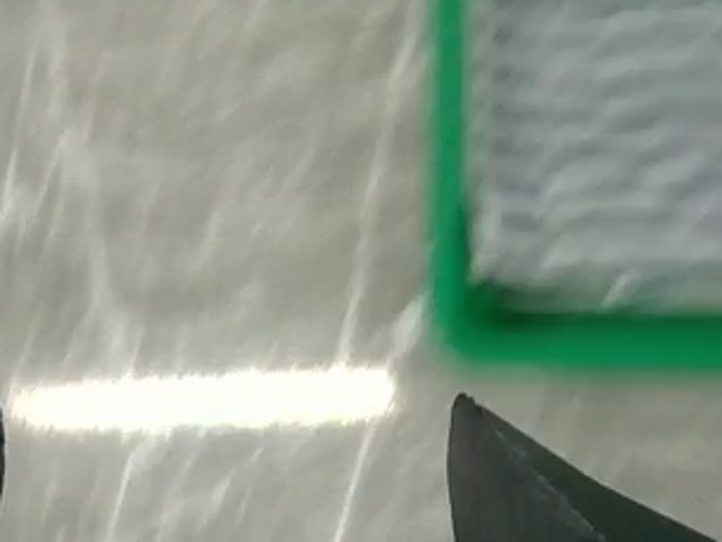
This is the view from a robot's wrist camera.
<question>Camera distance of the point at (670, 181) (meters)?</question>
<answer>0.369 meters</answer>
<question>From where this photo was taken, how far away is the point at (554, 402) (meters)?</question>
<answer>0.395 meters</answer>
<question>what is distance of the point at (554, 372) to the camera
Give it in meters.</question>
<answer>0.396 meters</answer>
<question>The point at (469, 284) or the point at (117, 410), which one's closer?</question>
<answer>the point at (469, 284)</answer>
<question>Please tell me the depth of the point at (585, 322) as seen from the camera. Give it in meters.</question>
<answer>0.361 meters</answer>
